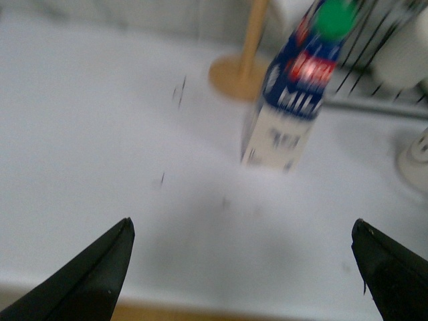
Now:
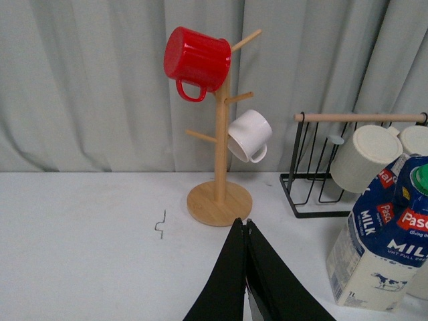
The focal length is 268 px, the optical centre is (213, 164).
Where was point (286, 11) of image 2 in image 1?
out of view
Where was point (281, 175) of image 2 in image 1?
hidden
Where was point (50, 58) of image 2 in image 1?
out of view
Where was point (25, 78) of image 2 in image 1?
out of view
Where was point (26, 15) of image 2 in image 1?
out of view
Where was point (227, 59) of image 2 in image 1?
out of view
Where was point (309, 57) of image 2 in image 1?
out of view
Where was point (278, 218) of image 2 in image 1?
hidden
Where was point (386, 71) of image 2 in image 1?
out of view
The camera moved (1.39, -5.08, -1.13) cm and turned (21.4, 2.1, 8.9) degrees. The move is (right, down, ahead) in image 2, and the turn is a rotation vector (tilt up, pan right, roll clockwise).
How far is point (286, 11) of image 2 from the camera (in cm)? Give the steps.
Match in image 1: out of view, so can't triangulate
Depth ≈ 41.7 cm
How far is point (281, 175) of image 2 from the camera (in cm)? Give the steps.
Match in image 1: hidden, so can't triangulate
Depth ≈ 59.8 cm
